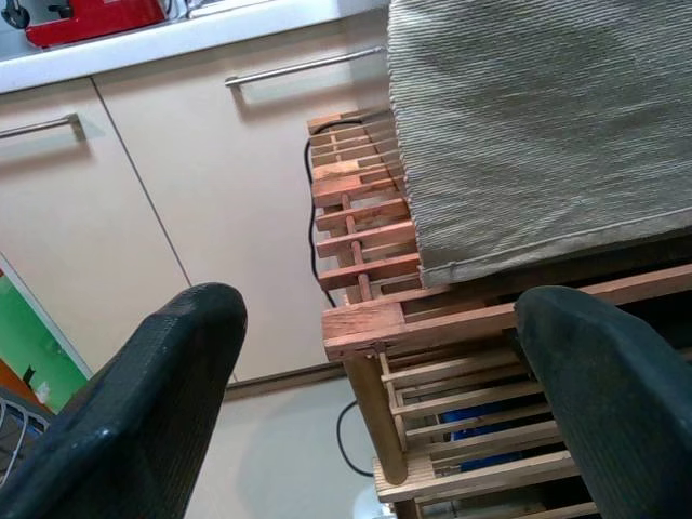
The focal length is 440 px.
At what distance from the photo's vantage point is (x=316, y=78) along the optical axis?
64.7cm

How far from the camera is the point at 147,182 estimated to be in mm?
721

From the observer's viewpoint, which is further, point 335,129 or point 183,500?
point 335,129

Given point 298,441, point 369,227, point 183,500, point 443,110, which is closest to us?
point 183,500

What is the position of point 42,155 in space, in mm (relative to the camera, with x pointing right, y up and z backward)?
(-492, 166, -701)

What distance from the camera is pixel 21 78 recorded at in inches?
25.86

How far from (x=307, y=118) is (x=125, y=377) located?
66.6 centimetres

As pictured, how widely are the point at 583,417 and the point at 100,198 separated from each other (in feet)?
2.69

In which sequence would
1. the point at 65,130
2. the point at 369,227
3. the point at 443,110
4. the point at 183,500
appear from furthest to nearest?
1. the point at 65,130
2. the point at 369,227
3. the point at 443,110
4. the point at 183,500

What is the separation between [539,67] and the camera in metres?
0.19

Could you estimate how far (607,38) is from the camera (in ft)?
0.62

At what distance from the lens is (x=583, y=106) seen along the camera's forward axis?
205 mm

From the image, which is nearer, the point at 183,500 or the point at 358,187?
the point at 183,500

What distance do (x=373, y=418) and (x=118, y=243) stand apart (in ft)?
2.08

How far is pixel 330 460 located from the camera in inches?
33.15

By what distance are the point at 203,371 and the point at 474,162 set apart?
177 mm

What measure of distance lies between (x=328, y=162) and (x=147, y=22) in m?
0.65

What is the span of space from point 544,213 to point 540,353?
0.17 m

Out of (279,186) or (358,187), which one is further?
(279,186)

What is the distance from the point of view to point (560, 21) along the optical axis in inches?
7.23

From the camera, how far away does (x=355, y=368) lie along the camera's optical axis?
11.88 inches

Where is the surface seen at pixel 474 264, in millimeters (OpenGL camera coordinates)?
(71, -3, -254)

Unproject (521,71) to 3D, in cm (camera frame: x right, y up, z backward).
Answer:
(7.6, 8.3, -19.4)
